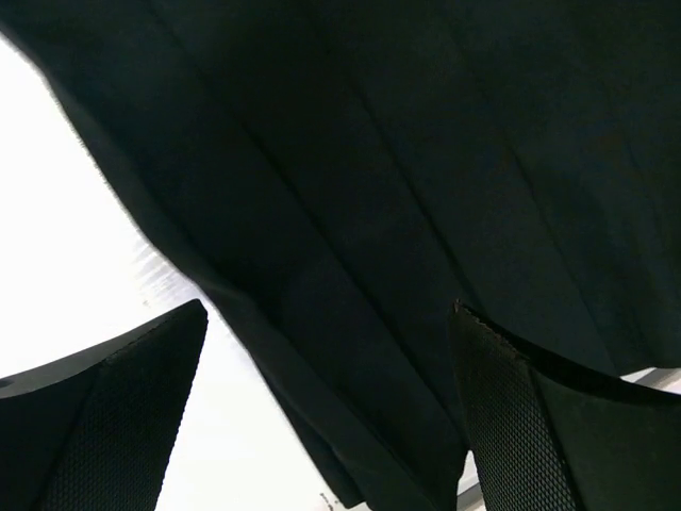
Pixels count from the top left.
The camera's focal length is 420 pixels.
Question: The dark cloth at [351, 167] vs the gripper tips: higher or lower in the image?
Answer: higher

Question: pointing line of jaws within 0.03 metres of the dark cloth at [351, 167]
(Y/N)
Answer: Y

